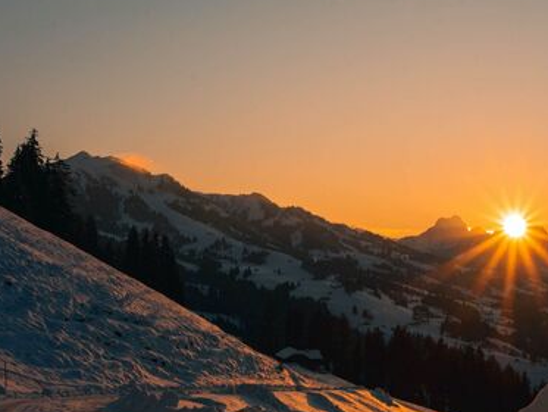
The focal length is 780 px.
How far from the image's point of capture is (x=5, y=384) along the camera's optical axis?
34.0m

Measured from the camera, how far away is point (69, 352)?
44.8 meters

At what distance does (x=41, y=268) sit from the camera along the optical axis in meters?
55.7

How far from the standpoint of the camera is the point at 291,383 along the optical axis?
49302mm

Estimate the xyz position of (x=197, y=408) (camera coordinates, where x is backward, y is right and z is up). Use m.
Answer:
(-24.78, -2.42, -6.52)

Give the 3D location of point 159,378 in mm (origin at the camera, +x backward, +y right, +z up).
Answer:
(-45727, -6694, -10244)

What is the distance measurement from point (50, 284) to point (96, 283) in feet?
15.4

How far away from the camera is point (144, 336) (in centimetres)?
5144

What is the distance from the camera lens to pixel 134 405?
27.3 meters

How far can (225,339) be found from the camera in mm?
58391

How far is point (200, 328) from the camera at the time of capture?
58.2m

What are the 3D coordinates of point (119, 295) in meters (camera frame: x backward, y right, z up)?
(-57.46, -11.23, -6.62)

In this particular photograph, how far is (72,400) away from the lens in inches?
1226
